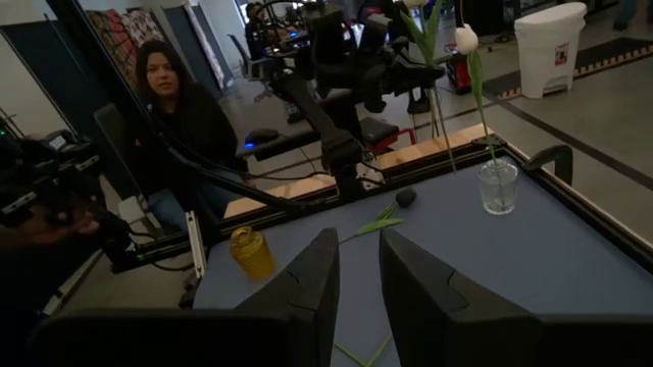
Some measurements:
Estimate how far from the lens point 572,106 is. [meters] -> 2.431
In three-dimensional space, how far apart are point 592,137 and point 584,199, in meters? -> 1.964
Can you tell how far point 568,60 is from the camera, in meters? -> 2.535
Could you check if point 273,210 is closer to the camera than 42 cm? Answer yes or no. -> no
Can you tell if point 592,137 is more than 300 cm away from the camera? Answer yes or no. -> no
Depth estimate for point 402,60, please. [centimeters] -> 51.9
